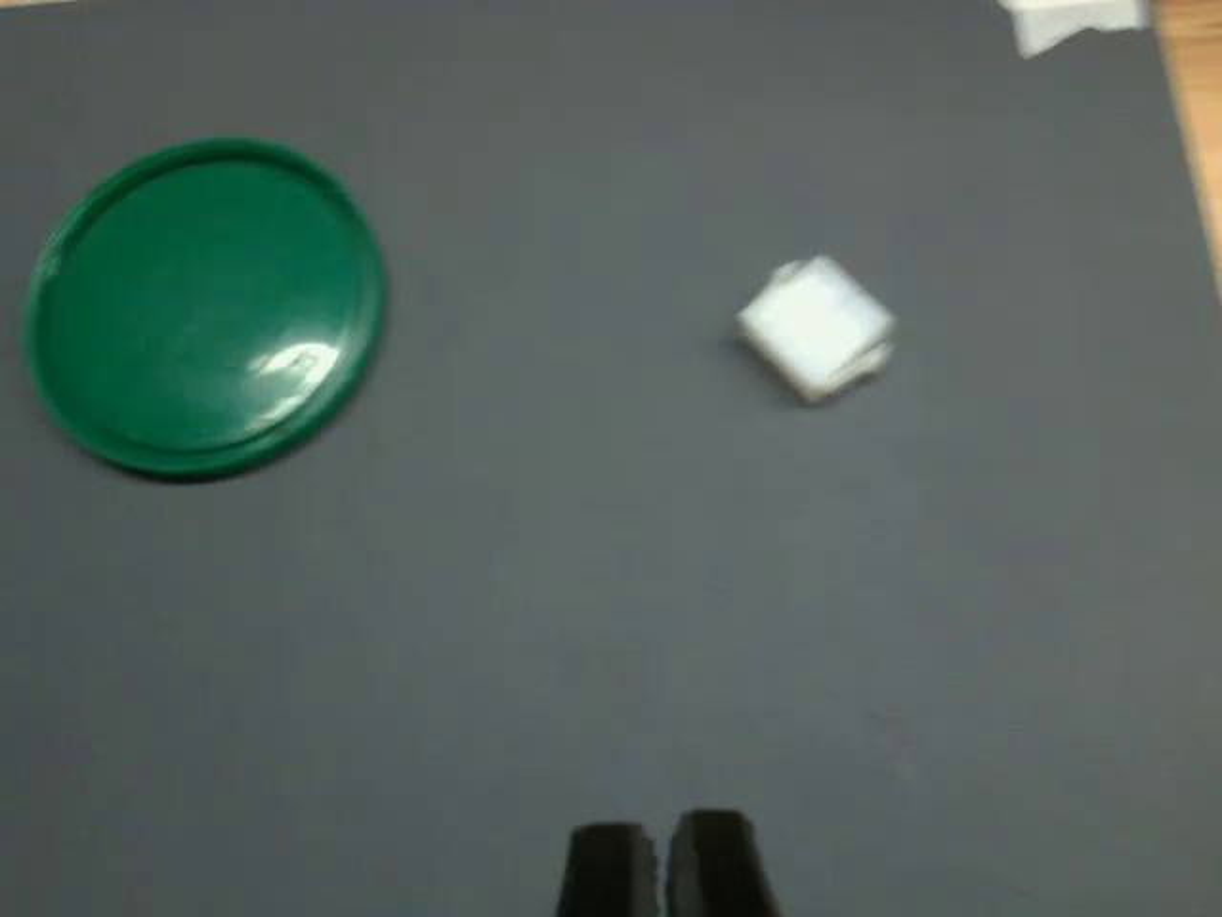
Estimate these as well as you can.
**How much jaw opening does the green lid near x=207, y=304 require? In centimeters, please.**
8.8cm

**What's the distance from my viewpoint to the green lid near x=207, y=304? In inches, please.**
11.4in

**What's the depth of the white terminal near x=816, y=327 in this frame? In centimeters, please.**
26.2cm

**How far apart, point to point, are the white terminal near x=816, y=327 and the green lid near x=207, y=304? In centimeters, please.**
14.9cm

